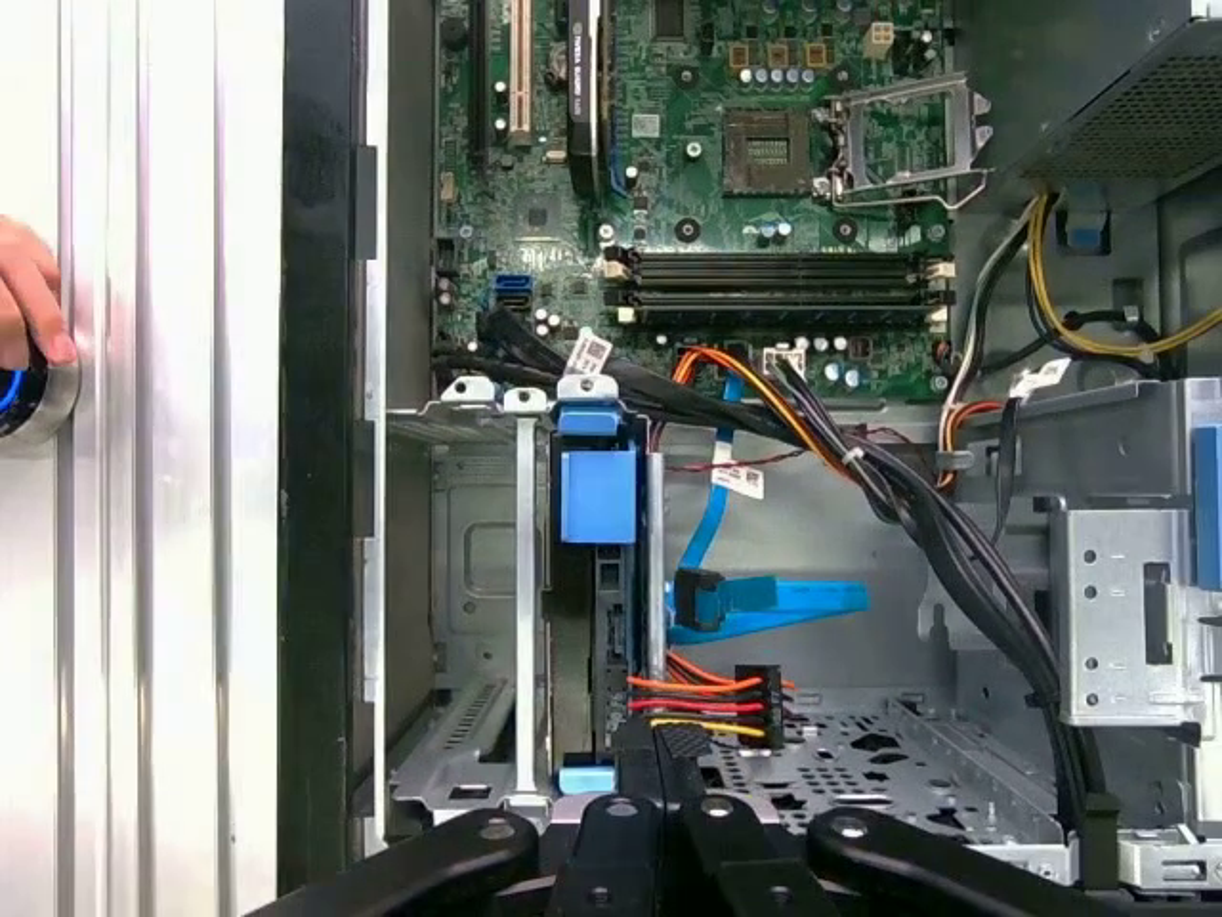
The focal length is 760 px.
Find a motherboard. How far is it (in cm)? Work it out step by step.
Position in the image: (642, 153)
Opposite edges: (436, 200), (940, 200)
Span in pixels = 940 − 436 = 504 px
Actual span ≈ 23.6 cm
Distance = focal length × actual span / span in pixels = 760 × 23.6 / 504 = 35.6 cm
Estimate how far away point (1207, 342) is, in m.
0.34
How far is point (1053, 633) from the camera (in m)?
0.24
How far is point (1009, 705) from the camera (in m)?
0.31
